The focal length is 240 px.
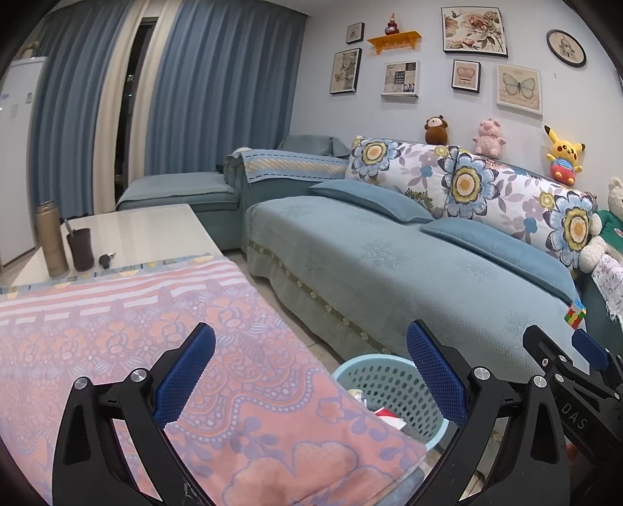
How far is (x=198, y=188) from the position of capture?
123.9cm

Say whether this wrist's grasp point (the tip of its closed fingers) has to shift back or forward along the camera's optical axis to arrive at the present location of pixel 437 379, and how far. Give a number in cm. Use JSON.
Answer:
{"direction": "back", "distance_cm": 5.5}

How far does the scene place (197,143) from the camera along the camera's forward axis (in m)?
1.905

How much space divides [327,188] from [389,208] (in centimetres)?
39.8

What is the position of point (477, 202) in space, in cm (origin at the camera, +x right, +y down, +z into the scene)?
(70.8, -23.7, 82.6)

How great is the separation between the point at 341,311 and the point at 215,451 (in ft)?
1.954

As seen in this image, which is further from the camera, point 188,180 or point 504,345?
point 188,180

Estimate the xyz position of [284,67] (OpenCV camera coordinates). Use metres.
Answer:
(-0.295, -2.097, 2.021)

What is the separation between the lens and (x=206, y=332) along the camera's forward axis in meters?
0.096

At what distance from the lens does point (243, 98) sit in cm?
196.7

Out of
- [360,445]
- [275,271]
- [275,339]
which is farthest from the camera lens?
[275,271]

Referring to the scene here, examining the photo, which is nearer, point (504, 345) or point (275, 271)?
point (504, 345)

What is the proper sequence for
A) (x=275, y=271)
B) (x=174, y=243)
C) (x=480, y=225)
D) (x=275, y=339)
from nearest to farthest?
(x=275, y=339)
(x=174, y=243)
(x=480, y=225)
(x=275, y=271)

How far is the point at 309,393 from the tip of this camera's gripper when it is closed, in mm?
179

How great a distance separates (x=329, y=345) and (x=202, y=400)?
2.318ft

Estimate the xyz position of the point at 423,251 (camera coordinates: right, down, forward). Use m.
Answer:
(0.343, -0.020, 0.681)

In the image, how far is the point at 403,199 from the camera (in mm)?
1015

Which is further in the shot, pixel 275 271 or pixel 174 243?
pixel 275 271

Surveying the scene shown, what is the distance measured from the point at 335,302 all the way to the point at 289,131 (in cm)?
228.1

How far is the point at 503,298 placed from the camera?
18.18 inches

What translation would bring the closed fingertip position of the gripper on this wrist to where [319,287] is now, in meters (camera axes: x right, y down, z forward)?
(0.029, 0.064, 0.671)

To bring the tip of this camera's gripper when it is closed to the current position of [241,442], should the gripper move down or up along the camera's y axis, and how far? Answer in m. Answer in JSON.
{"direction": "down", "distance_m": 0.153}

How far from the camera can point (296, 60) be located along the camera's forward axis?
80.37 inches

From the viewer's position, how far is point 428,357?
0.084 meters

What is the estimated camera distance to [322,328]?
82.4 centimetres

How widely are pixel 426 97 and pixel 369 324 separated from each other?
1454mm

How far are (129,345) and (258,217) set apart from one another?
91.0 centimetres
